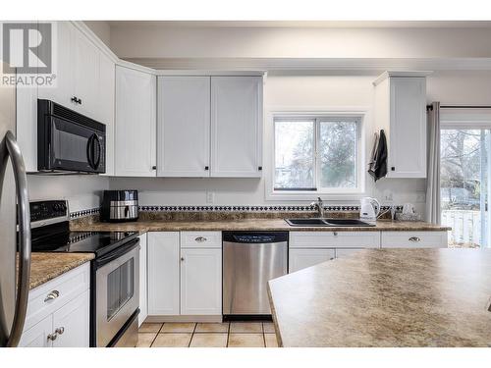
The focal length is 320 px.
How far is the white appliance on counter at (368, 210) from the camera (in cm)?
330.8
